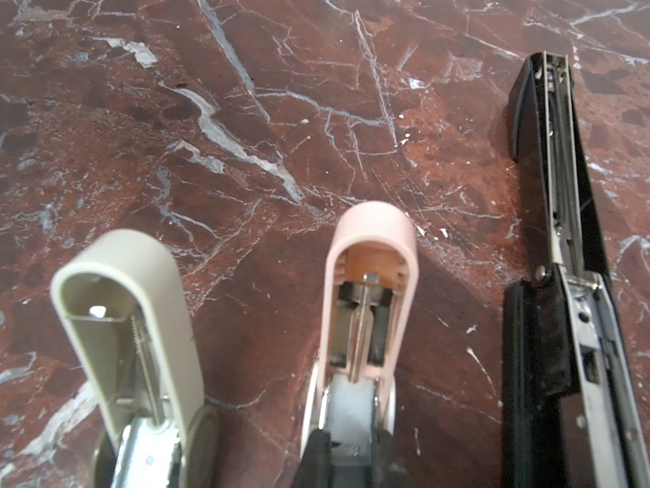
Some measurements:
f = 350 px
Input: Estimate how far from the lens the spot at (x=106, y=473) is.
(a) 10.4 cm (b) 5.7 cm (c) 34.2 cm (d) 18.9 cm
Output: a
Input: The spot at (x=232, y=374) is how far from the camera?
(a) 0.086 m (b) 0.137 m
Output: b
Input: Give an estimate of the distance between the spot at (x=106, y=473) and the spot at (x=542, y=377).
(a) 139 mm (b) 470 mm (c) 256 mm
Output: a
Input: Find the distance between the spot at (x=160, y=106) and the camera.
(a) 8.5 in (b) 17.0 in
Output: a
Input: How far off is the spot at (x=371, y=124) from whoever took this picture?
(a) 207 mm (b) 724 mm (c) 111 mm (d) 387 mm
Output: a
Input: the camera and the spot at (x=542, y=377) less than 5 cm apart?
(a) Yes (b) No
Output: b
